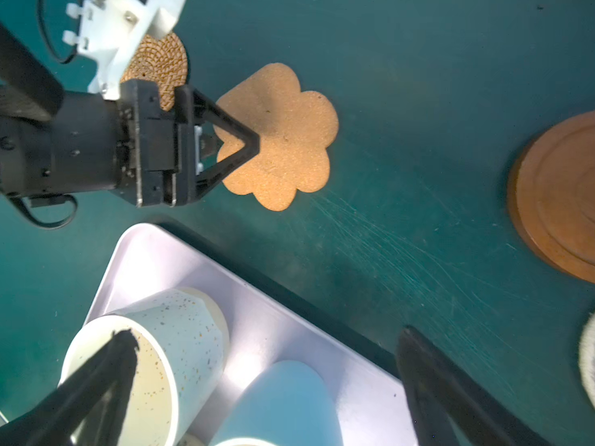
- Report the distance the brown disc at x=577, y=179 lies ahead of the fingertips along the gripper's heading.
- 10.3cm
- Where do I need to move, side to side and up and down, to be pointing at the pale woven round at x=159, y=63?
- 10.5cm left, 6.9cm up
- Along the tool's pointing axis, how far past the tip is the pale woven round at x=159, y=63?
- 25.8cm
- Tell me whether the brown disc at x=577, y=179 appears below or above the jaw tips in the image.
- above
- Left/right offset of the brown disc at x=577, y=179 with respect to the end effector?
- 21.7cm right
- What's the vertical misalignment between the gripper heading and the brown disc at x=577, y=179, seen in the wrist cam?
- 0.9cm up
